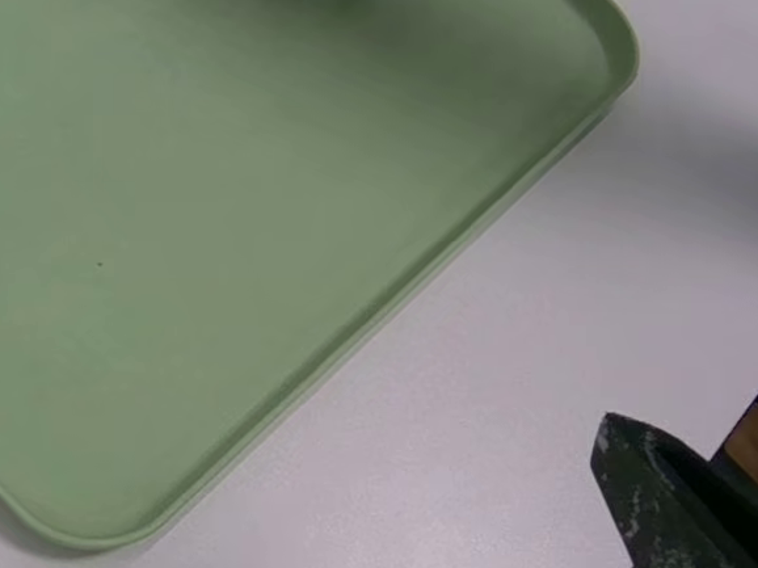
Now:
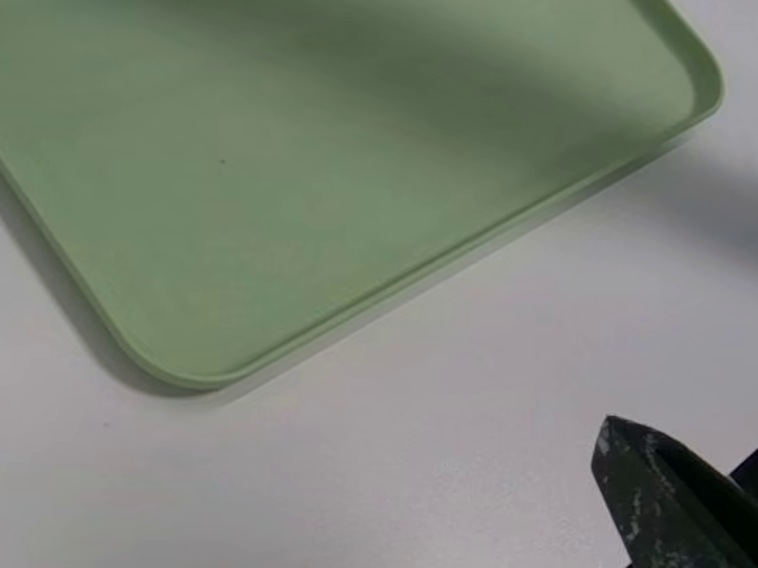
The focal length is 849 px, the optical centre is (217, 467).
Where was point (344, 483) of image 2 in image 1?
out of view
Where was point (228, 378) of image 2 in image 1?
[143, 530]
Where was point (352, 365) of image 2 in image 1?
[275, 470]
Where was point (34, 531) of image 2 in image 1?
out of view
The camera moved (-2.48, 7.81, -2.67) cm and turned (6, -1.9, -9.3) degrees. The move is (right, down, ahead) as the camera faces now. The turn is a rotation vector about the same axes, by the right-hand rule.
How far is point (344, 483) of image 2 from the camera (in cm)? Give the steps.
Same point in image 1: out of view, so can't triangulate
Estimated depth ≈ 31.5 cm
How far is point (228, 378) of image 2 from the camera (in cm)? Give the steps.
Same point in image 1: (143, 530)
Lens distortion: small
With the camera's turn undone = (143, 530) rotated by (-6, 1.9, 9.3) degrees = (154, 609)
Shift in y = 609 - 378 = 231 px
Pixels from centre = 609 - 467 = 142 px
Depth = (focal length × move down - pixels from centre × move ahead) / shift = (849 × 7.81 - 142 × (-2.67)) / 231 = (6630.69 - (-379.14)) / 231 = 7009.83 / 231 = 30.3 cm
